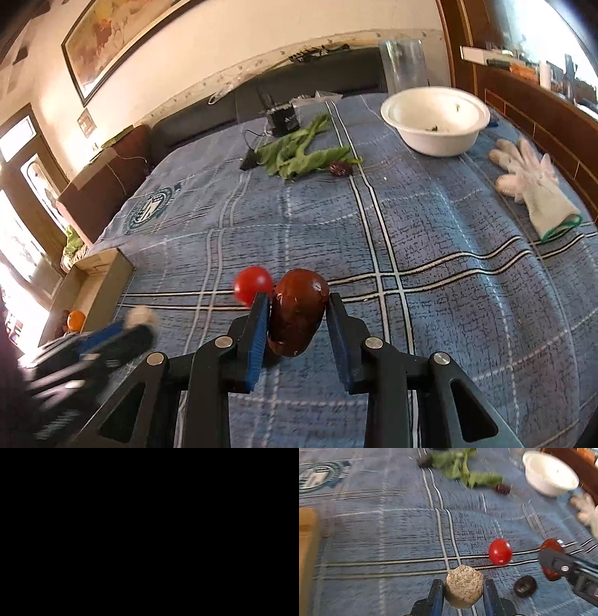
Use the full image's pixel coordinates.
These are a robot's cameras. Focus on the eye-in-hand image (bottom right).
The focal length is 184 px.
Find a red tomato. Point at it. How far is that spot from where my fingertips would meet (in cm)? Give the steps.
Where the fingertips would meet: pixel (463, 584), depth ≈ 13.1 cm
Red tomato: pixel (500, 551), depth ≈ 20.1 cm
Ahead = object depth − fingertip depth = 20.1 − 13.1 = 7.0 cm
Right of the fingertips ≈ 4.2 cm
Down from the fingertips ≈ -1.8 cm
Total distance = √(ahead² + right² + down²) = √(7.0² + 4.2² + (-1.8)²) = 8.4 cm
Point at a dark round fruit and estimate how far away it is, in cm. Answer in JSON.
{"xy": [524, 586], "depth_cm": 18.0}
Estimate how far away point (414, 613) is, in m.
0.084
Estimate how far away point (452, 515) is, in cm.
23.9
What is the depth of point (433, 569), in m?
0.193
